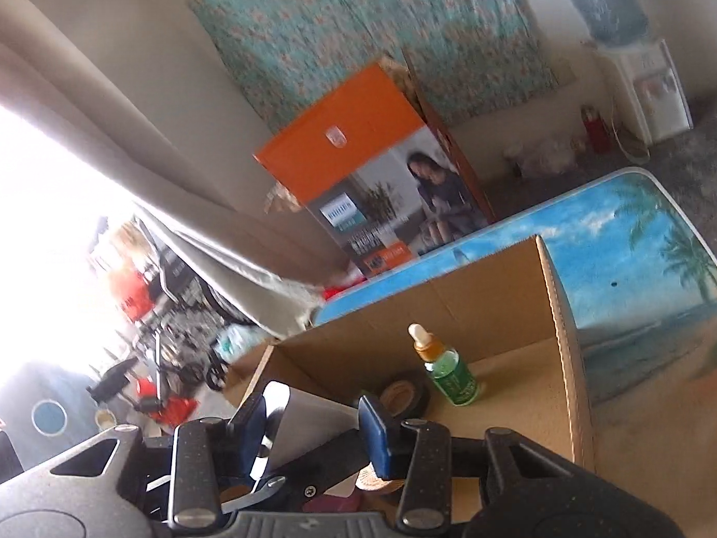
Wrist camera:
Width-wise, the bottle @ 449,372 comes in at 0.03m.
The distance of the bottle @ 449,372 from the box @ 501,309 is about 0.08m.
